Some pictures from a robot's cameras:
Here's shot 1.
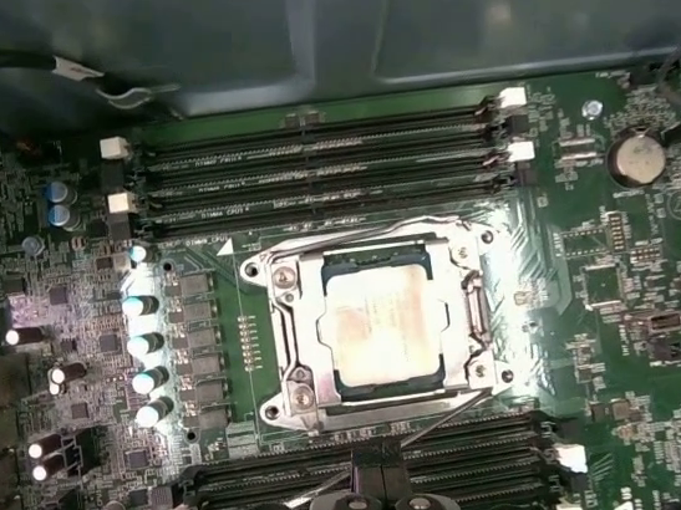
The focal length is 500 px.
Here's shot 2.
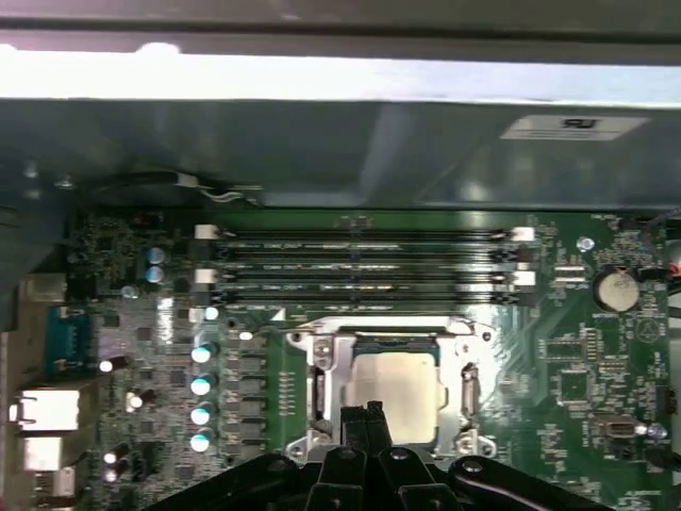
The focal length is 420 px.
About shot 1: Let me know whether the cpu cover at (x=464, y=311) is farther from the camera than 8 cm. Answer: yes
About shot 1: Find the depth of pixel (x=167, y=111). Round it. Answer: 19 cm, roughly.
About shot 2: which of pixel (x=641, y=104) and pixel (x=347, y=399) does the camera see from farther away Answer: The more distant is pixel (x=347, y=399).
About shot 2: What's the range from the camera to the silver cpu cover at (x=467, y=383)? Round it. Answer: Roughly 20 cm.
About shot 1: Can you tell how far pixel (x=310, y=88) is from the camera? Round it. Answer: Around 19 cm.
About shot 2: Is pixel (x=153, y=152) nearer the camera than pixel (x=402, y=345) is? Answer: yes
